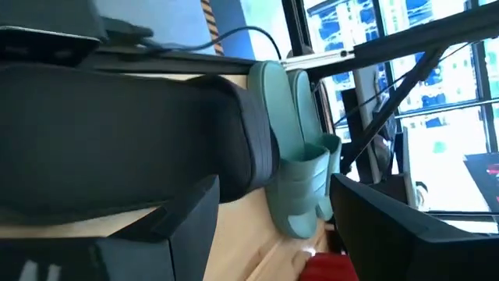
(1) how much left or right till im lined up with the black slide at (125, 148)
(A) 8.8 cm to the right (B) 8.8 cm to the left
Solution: B
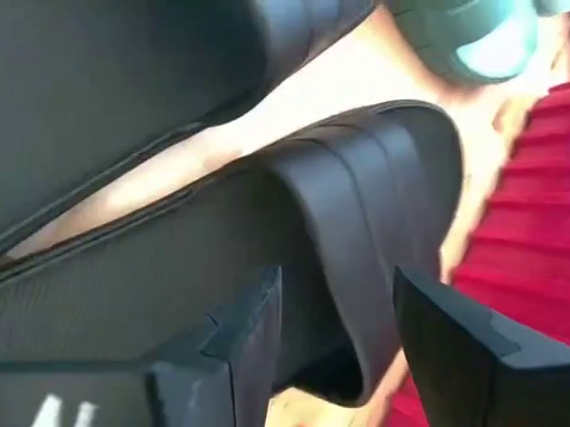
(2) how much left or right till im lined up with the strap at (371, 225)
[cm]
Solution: 1.2 cm to the right
